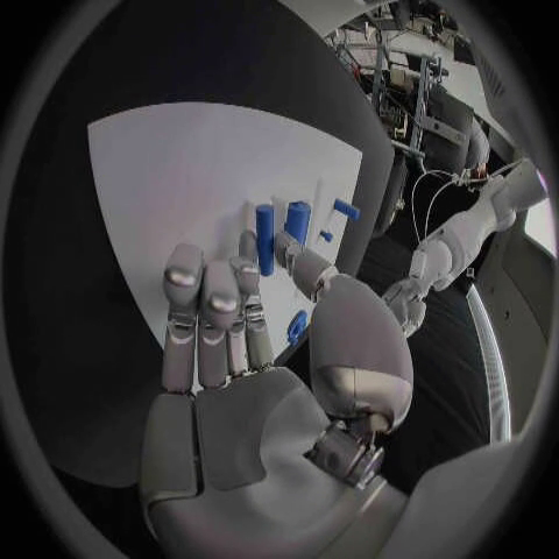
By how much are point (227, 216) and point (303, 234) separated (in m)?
0.080

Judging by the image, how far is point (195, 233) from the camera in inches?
4.45

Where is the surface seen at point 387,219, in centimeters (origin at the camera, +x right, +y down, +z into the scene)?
(107.7, -46.3, 124.2)

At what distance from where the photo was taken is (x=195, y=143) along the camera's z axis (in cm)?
8.3

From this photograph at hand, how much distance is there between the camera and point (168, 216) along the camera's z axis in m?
0.092

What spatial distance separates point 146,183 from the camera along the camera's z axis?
0.234 ft

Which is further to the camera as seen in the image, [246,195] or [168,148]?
[246,195]

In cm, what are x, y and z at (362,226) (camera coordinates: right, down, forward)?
(30.0, -14.6, 47.8)

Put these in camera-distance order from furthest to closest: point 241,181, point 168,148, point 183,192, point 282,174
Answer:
point 282,174, point 241,181, point 183,192, point 168,148

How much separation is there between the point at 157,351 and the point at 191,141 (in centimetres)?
15.4

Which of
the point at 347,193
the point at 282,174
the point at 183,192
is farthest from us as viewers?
the point at 347,193

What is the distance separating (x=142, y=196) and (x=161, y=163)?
21mm

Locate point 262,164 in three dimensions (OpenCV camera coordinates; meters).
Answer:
(-0.012, -0.084, 0.128)

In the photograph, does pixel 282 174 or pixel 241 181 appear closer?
pixel 241 181

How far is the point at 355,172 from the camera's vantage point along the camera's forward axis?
26.7 centimetres

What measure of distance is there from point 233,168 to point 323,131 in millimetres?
133

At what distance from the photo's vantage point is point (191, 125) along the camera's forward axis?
75 millimetres

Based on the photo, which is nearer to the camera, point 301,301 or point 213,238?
point 213,238

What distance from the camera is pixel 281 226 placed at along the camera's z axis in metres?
0.181

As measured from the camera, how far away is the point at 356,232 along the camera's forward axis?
1.463 ft

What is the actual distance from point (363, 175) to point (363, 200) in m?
0.085

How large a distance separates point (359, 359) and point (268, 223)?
0.342ft

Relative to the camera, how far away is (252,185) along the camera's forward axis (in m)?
0.131
